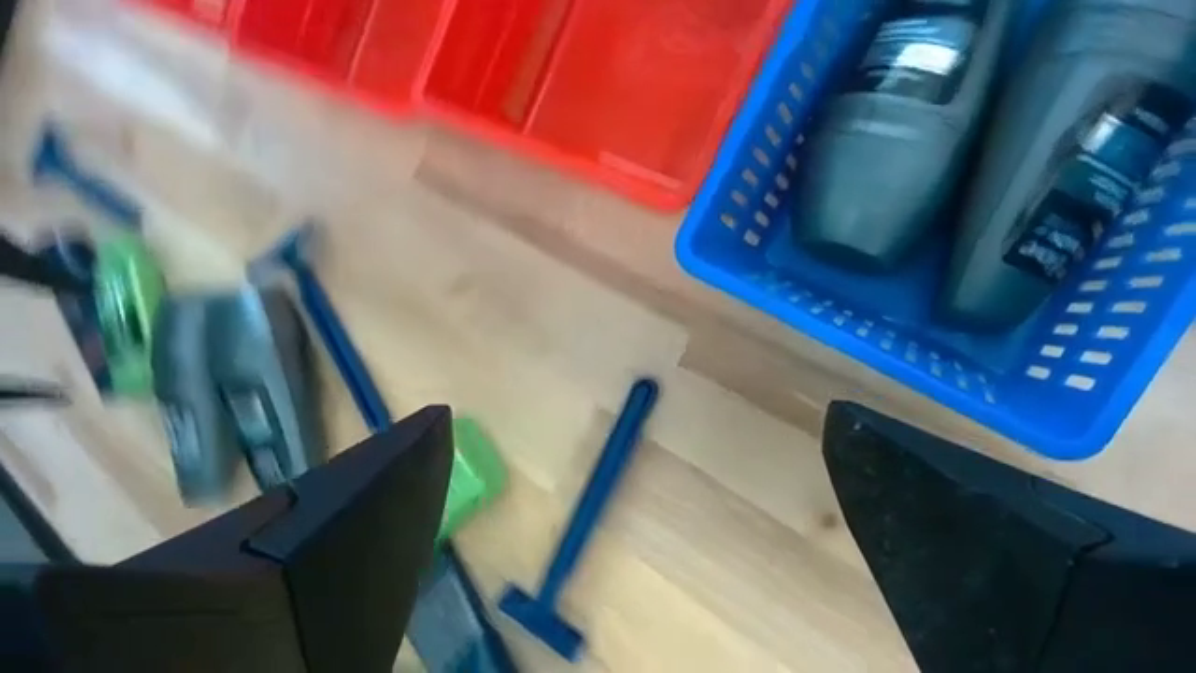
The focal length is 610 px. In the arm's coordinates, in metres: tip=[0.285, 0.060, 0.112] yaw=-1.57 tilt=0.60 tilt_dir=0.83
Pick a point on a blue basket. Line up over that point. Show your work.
Blue basket: at (1049, 382)
Where the gripper would land: (776, 395)
Error right in the picture ≈ 0.077 m
Error up in the picture ≈ 0.008 m
Picture right, in the arm's axes = (cos(yaw), sin(yaw)) = (cos(-1.57), sin(-1.57)) = (0.001, -1.000)
Picture up, in the arm's axes = (-sin(yaw), cos(yaw)) = (1.000, 0.001)
Move = error right × picture right + error up × picture up = 0.077 × (0.001, -1.000) + 0.008 × (1.000, 0.001) = (0.008, -0.077) m
Goal = tip + move = (0.285, 0.060) + (0.008, -0.077) = (0.293, -0.017) m
Length of the move = √(0.008² + (-0.077)²) = 0.077 m
Already lined up (within 0.02 m)? 0.077 ≥ 0.02, so no
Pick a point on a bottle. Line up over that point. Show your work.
Bottle: at (1097, 96)
Where the gripper would land: (776, 395)
Error right in the picture ≈ 0.085 m
Error up in the picture ≈ 0.079 m
Picture right, in the arm's axes = (cos(yaw), sin(yaw)) = (cos(-1.57), sin(-1.57)) = (0.001, -1.000)
Picture up, in the arm's axes = (-sin(yaw), cos(yaw)) = (1.000, 0.001)
Move = error right × picture right + error up × picture up = 0.085 × (0.001, -1.000) + 0.079 × (1.000, 0.001) = (0.079, -0.085) m
Goal = tip + move = (0.285, 0.060) + (0.079, -0.085) = (0.364, -0.025) m
Length of the move = √(0.079² + (-0.085)²) = 0.116 m
Already lined up (within 0.02 m)? 0.116 ≥ 0.02, so no
